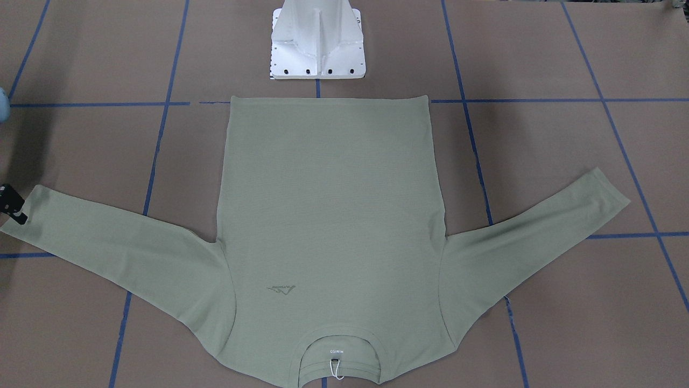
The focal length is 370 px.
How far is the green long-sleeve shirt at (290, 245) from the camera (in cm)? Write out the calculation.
Endpoints: (32, 245), (548, 245)
True size ≈ 114.4 cm
Size in pixels = 548 - 32 = 516 px
Distance = focal length × true size / size in pixels = 370 × 114.4 / 516 = 82.0 cm
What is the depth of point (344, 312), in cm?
77.4
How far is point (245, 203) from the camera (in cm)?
86.7
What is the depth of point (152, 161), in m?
0.899
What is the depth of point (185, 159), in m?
0.908
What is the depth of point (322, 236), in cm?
83.9
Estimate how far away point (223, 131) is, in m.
0.949
